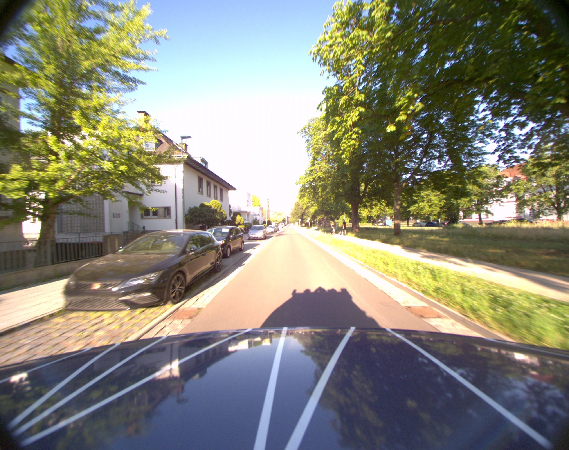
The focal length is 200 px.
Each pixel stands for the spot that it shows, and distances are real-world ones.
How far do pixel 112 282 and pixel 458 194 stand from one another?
19057 millimetres

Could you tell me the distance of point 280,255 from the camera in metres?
10.5

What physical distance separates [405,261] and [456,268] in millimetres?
1901

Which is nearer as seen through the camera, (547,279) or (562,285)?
(562,285)

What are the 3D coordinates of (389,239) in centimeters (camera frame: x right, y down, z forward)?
(890, 104, 1712)

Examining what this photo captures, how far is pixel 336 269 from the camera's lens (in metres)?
8.22

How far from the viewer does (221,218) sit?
18.9 metres

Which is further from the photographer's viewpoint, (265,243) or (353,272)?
(265,243)

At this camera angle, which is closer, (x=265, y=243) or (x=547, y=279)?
(x=547, y=279)

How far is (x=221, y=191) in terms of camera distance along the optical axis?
30.0m

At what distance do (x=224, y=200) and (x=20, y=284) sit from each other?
2649 cm

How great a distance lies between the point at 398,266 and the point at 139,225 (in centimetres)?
2114

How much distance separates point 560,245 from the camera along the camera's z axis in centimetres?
922

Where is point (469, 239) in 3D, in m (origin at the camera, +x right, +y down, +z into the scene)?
(12.16, 0.83, 13.18)

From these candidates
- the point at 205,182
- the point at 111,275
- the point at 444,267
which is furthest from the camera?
the point at 205,182

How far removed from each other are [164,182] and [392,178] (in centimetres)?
1474

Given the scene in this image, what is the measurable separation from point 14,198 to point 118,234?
1429 centimetres

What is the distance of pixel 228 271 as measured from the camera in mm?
7397

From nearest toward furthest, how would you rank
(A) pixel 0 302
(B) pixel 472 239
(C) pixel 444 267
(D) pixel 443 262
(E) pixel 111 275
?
(E) pixel 111 275 → (A) pixel 0 302 → (C) pixel 444 267 → (D) pixel 443 262 → (B) pixel 472 239

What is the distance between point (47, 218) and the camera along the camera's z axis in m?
6.22

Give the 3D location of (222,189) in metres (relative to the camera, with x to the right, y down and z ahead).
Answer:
(-9.51, -5.68, 30.04)

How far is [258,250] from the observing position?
1278 cm

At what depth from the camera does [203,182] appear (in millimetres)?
23284
